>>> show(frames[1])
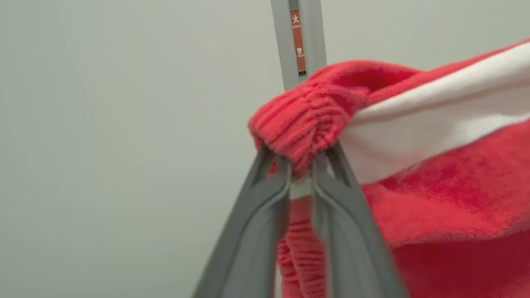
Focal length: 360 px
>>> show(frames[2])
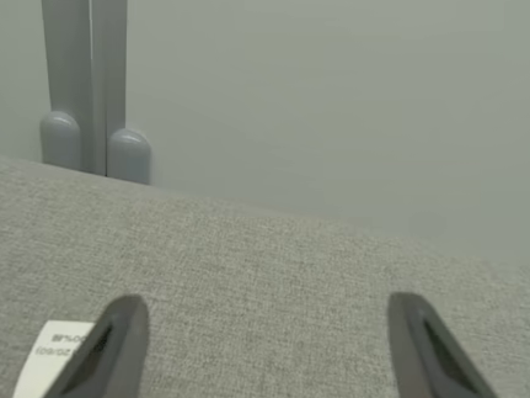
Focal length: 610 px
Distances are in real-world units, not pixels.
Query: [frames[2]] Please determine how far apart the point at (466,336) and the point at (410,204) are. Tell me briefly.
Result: approx 14.1 inches
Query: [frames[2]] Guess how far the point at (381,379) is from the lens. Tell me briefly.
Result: Estimated at 7.6 inches.
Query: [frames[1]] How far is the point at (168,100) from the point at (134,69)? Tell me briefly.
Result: 2.8 inches
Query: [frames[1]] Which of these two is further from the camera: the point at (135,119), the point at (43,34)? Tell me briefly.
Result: The farther one is the point at (135,119).
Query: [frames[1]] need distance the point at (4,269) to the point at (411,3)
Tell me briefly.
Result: Around 33.2 inches.
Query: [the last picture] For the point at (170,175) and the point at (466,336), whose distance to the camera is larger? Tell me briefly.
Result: That would be the point at (170,175).
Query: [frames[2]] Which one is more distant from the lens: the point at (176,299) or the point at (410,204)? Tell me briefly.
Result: the point at (410,204)
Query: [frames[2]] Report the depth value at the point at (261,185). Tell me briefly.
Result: It's roughly 23.1 inches from the lens.
